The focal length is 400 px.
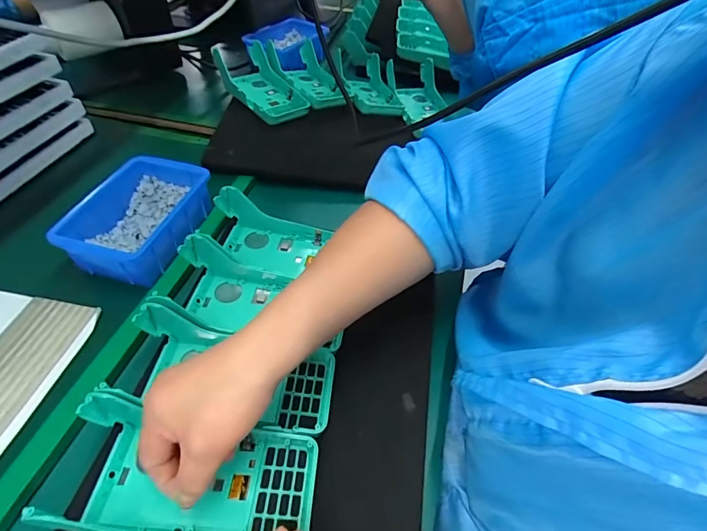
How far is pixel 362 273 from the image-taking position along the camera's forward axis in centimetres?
29.2

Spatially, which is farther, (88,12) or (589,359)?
(88,12)

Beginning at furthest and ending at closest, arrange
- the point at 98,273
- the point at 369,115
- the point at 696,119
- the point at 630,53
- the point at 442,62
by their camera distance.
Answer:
the point at 442,62
the point at 369,115
the point at 98,273
the point at 630,53
the point at 696,119

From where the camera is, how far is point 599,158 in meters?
0.218

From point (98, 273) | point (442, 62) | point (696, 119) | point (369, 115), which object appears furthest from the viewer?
point (442, 62)

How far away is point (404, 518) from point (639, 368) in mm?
209

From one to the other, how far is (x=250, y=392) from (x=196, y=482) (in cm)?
6.2

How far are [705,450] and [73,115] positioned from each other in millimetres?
712

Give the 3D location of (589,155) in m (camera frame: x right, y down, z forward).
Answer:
(0.129, -0.060, 0.220)

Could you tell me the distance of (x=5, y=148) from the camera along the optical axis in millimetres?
487

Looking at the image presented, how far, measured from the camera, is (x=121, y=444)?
306mm

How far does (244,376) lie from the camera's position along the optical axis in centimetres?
24.2

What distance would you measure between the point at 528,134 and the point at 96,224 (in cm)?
42.6

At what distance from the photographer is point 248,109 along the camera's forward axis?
61.8 cm

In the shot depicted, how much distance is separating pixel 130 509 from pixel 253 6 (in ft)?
2.325

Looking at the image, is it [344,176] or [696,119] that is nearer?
[696,119]

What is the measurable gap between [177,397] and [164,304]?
127mm

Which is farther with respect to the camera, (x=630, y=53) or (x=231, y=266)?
(x=231, y=266)

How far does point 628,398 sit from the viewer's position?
16.7cm

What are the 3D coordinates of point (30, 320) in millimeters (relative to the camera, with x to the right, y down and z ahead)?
(-302, 51, 378)

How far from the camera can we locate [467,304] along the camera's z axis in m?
0.414

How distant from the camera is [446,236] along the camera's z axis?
30.3 centimetres

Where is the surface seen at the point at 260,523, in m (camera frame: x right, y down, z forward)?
(-0.066, 0.182, 0.284)
